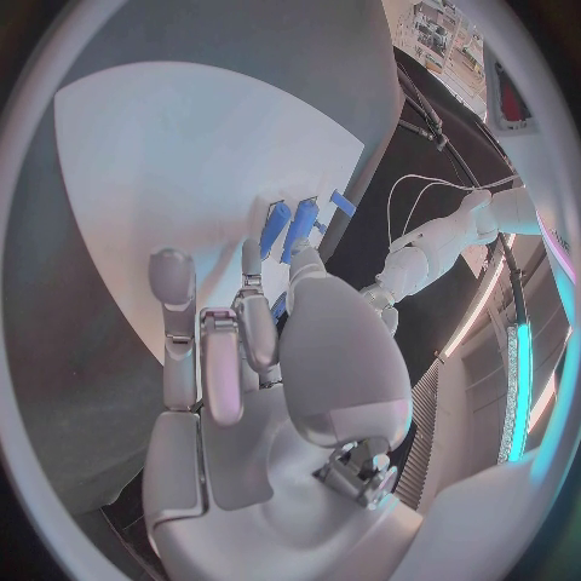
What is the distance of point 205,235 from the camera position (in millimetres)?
97

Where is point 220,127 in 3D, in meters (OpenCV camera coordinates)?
(-0.032, -0.065, 0.063)

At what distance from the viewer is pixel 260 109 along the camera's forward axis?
72mm

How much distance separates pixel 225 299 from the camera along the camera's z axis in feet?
0.541

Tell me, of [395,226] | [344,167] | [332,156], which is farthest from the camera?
[395,226]

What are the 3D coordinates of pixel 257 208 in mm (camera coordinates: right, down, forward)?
(-22, -53, 126)

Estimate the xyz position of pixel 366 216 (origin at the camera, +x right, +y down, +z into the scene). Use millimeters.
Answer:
(384, -280, 687)

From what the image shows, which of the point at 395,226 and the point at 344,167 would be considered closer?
the point at 344,167

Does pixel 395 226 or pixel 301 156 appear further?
pixel 395 226

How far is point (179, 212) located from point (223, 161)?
0.107 ft

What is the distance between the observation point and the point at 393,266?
32.0 cm

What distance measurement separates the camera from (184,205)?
73 mm

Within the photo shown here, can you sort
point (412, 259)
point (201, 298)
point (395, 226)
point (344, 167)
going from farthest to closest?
1. point (395, 226)
2. point (412, 259)
3. point (344, 167)
4. point (201, 298)

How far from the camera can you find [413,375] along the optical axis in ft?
2.985

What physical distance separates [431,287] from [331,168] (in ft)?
3.535

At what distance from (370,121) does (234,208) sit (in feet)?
0.968

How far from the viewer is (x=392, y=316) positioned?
30.6 cm

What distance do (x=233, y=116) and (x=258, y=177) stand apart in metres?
0.043

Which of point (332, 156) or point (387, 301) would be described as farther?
point (387, 301)

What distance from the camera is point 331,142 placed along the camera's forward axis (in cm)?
15.4

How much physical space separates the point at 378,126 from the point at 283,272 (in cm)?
34.0

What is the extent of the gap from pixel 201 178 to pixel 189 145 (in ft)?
0.055

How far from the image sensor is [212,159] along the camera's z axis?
71 mm
